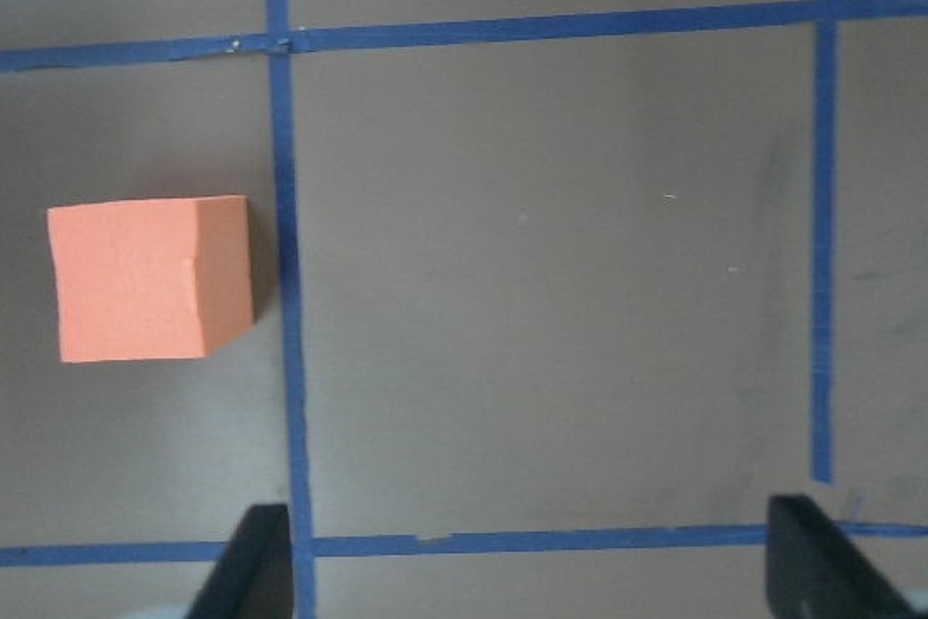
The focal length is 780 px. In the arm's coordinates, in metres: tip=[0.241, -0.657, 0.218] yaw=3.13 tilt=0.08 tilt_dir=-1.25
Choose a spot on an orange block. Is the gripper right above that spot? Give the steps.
Orange block: pixel (150, 271)
Going straight down, the gripper lands at: (508, 349)
Error right in the image: about -0.139 m
Error up in the image: about 0.043 m
Image right, in the arm's axes = (cos(yaw), sin(yaw)) = (cos(3.13), sin(3.13)) = (-1.000, 0.012)
Image up, in the arm's axes = (-sin(yaw), cos(yaw)) = (-0.012, -1.000)
Move = error right * image right + error up * image up = -0.139 * (-1.000, 0.012) + 0.043 * (-0.012, -1.000) = (0.138, -0.045) m
Target = tip + move = (0.241, -0.657) + (0.138, -0.045) = (0.379, -0.702) m
Length of the move = sqrt(0.138^2 + (-0.045)^2) = 0.145 m
Lined up (within 0.02 m)? 0.145 >= 0.02, so no
